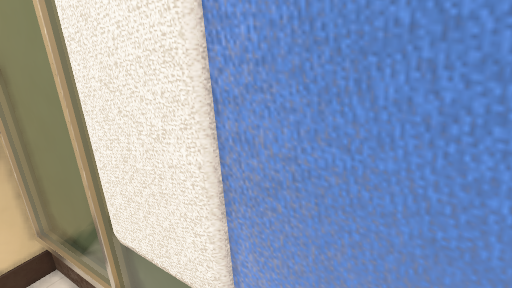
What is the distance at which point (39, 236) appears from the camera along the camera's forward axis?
201.0 centimetres

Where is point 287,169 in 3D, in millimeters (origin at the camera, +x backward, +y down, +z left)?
(-465, 27, -34)

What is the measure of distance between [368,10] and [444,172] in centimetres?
14.3

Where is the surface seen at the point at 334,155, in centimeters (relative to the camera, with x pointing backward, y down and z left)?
(-41.7, 1.1, -7.5)

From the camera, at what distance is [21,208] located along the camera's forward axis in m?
1.991

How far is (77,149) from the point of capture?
53.36 inches

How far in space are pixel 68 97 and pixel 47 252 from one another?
116.2 centimetres

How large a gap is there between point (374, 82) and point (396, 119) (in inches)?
1.41

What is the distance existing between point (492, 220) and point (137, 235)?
54.6cm

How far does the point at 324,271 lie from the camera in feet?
1.600

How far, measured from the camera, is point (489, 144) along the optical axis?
320mm

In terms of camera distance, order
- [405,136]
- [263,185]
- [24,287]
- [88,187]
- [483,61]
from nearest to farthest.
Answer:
1. [483,61]
2. [405,136]
3. [263,185]
4. [88,187]
5. [24,287]

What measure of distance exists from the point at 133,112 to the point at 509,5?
0.449 meters

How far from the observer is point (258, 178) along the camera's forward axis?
50.0 cm

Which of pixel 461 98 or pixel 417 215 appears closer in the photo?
pixel 461 98

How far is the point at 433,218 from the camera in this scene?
37.3 cm

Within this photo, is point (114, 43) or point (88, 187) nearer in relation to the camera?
point (114, 43)

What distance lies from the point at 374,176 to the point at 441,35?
0.139 meters

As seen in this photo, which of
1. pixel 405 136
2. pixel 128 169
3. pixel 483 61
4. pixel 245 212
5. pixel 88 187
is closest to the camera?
pixel 483 61

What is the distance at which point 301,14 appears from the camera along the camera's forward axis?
1.251 feet

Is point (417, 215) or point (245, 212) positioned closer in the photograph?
point (417, 215)

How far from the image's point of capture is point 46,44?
1.220 metres

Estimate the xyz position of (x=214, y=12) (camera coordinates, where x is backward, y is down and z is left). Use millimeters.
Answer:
(-447, -135, 43)
